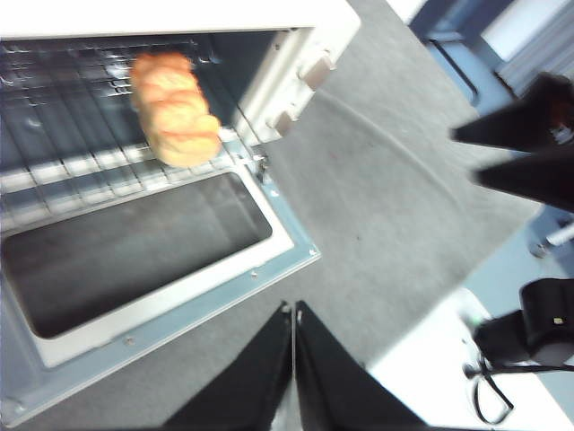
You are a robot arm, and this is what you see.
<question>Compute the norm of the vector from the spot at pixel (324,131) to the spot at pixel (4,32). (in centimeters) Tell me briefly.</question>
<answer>approx 45.4 cm</answer>
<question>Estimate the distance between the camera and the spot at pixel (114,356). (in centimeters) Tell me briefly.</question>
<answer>29.6 cm, roughly.</answer>
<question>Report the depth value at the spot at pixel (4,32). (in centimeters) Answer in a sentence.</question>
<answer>I'd estimate 19.8 cm.</answer>
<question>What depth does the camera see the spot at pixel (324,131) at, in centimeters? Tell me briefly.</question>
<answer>Somewhere near 61.0 cm.</answer>
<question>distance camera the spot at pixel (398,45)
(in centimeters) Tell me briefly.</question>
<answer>Close to 86.9 cm.</answer>
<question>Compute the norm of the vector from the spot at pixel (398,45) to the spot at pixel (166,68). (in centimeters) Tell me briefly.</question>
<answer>Somewhere around 65.8 cm.</answer>
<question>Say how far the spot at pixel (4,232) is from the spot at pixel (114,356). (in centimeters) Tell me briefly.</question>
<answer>approx 14.9 cm</answer>
